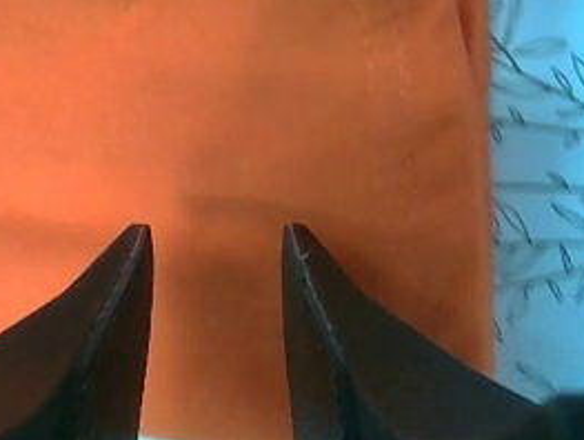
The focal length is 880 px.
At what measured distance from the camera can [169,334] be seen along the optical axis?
0.562ft

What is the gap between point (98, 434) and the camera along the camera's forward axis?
8.8cm

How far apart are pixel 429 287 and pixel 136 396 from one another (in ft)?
0.179

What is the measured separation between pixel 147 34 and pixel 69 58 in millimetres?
18

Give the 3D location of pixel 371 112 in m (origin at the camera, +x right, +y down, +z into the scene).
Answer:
(0.013, -0.018, 0.143)

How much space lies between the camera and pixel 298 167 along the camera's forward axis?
0.151 meters

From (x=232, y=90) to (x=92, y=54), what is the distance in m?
0.028

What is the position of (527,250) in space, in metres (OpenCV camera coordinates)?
(0.038, 0.005, 0.147)

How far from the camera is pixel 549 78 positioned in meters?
0.136

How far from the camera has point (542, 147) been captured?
0.140 m

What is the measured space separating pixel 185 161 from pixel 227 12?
2.9 centimetres

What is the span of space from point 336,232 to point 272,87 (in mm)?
28

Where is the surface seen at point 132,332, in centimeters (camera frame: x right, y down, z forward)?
(-2.1, 1.5, 11.6)

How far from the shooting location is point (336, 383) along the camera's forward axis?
0.283 feet

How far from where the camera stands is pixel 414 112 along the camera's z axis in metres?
0.140

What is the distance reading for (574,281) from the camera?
14.6 cm

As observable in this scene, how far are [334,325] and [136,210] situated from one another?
0.076m

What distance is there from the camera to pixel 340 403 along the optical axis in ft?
0.258
